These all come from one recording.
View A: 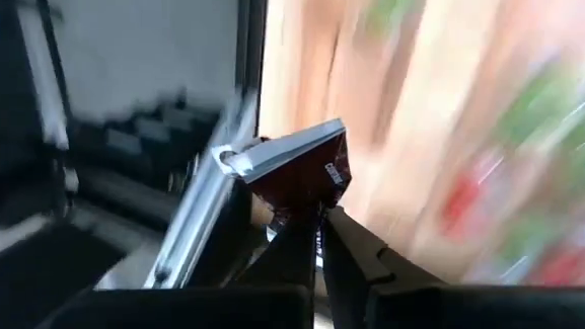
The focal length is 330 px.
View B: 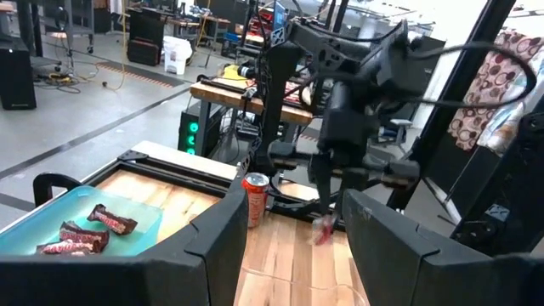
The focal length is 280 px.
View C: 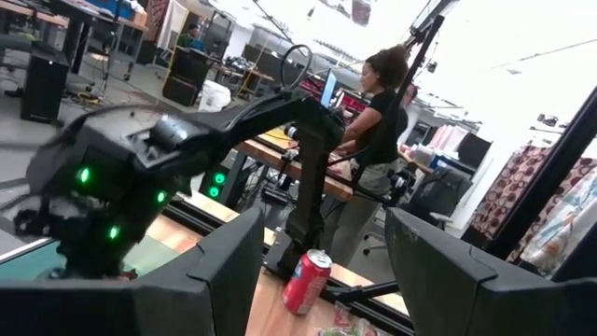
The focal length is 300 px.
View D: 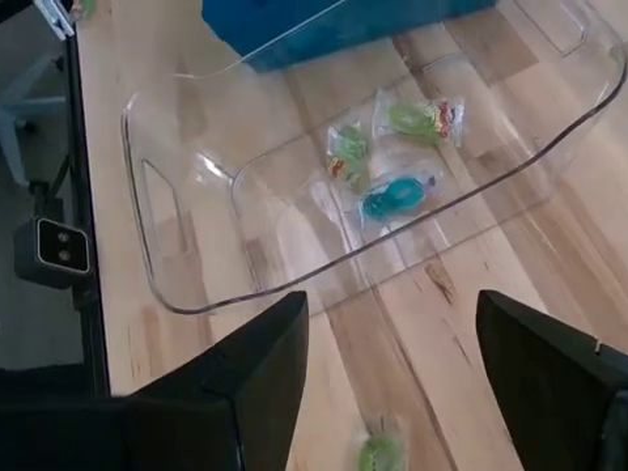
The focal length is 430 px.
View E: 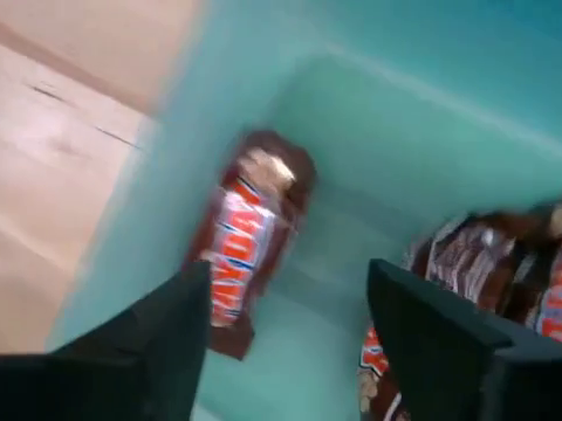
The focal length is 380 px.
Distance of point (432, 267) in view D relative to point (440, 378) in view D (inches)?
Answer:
2.8 inches
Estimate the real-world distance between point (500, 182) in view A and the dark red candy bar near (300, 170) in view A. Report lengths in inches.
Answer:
6.3 inches
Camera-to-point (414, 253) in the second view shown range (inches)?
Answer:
2.4 inches
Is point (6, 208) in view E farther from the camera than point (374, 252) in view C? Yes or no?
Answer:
No
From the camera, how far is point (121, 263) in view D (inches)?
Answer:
15.2 inches
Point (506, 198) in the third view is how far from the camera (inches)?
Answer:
130.8 inches
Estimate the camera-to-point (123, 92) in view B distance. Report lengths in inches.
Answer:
150.0 inches
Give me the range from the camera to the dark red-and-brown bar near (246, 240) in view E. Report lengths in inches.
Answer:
5.6 inches
